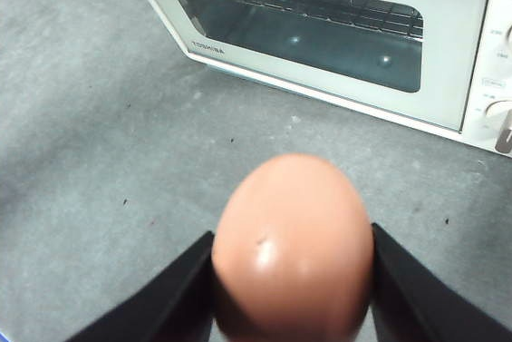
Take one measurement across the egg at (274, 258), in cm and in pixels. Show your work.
Physical size ≈ 3.8 cm
Edges: (212, 258), (371, 258)
Apparent size = 371 - 212 = 159 px
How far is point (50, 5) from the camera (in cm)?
62.0
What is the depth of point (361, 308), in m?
0.094
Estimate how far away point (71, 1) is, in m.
0.612
